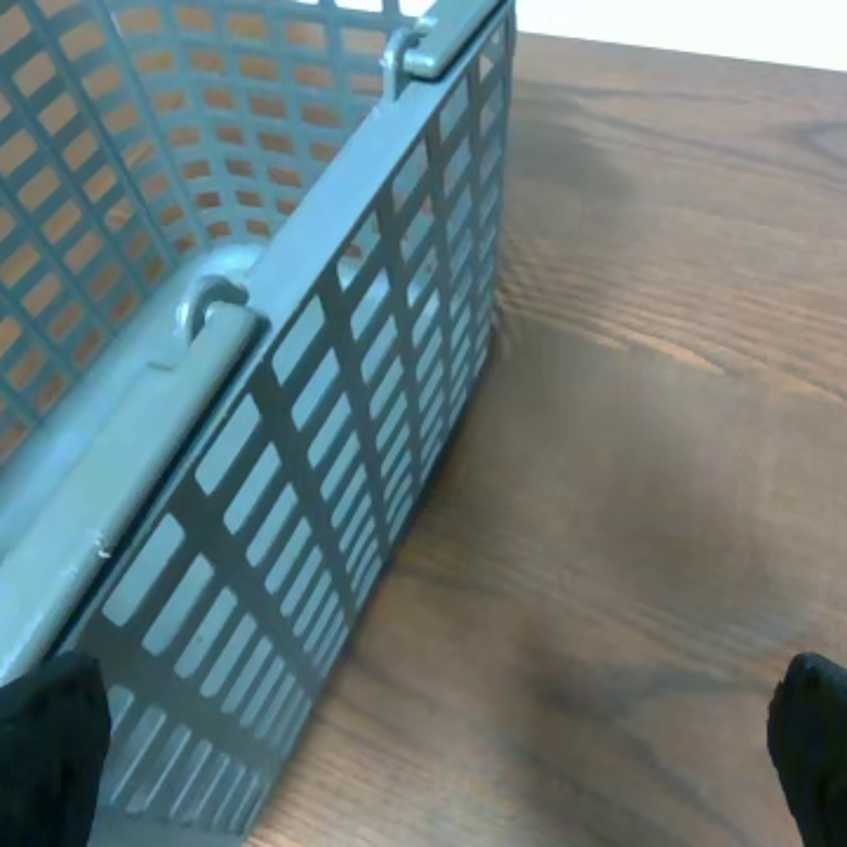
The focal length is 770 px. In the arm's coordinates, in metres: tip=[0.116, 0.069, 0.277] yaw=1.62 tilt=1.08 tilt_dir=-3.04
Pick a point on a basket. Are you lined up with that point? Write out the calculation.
Basket: at (85, 231)
Spot straight below the gripper: below the picture
Gap right in the picture ≈ -0.220 m
Gap up in the picture ≈ 0.318 m
Picture right, in the arm's axes = (cos(yaw), sin(yaw)) = (cos(1.62), sin(1.62)) = (-0.049, 0.999)
Picture up, in the arm's axes = (-sin(yaw), cos(yaw)) = (-0.999, -0.049)
Move = gap right · picture right + gap up · picture up = -0.220 · (-0.049, 0.999) + 0.318 · (-0.999, -0.049) = (-0.307, -0.235) m
New position = tip + move = (0.116, 0.069) + (-0.307, -0.235) = (-0.191, -0.166) m
Distance to move = √((-0.307)² + (-0.235)²) = 0.387 m
Lined up (within 0.02 m)? 0.387 ≥ 0.02, so no
